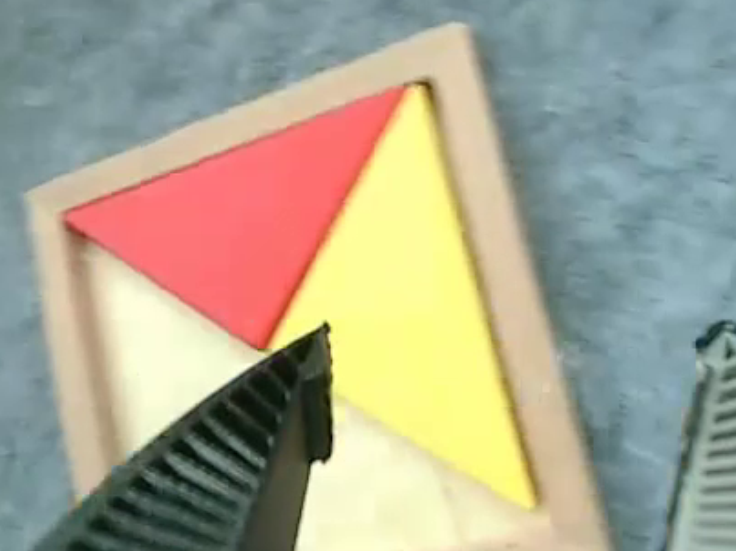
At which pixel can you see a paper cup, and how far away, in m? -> No paper cup in view, so I can't say.
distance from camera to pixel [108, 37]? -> 0.219 meters.
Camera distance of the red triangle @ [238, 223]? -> 0.193 meters.
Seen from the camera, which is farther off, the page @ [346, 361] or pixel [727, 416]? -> No page in view, so I can't say.
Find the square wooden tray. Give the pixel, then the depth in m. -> [512, 289], 0.172 meters
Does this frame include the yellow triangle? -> Yes.
